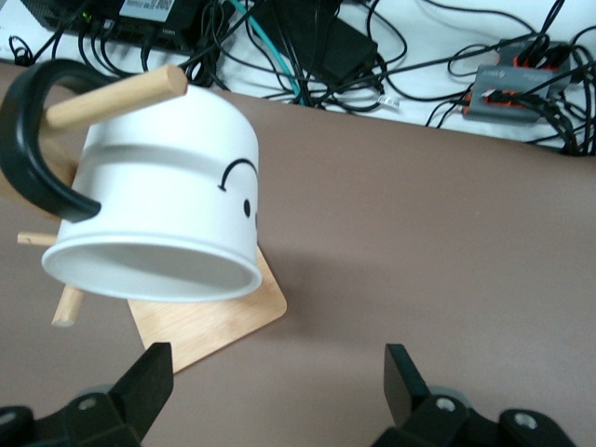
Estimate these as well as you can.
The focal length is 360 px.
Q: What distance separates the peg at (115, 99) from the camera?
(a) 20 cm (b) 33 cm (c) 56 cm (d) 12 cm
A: d
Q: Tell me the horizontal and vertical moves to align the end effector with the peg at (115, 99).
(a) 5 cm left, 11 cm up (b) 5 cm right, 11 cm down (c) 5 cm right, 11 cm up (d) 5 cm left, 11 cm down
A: a
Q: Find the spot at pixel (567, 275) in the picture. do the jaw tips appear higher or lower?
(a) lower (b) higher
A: a
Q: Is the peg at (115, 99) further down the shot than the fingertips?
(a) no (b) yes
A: a
